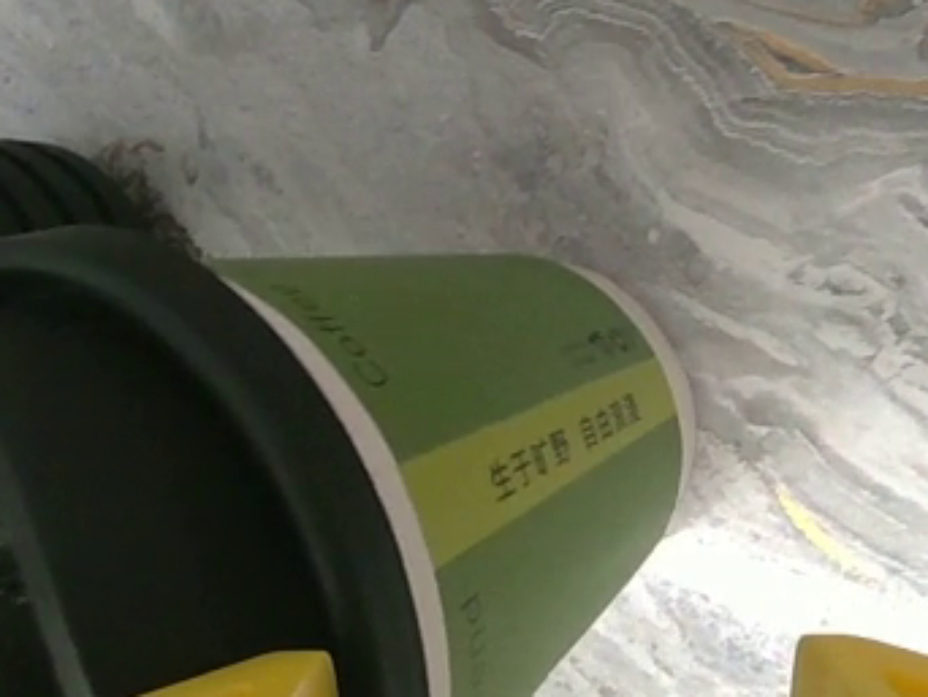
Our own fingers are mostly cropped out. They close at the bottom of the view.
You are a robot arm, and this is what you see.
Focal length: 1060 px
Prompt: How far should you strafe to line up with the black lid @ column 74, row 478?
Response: For the black lid @ column 74, row 478: 4.0 cm left.

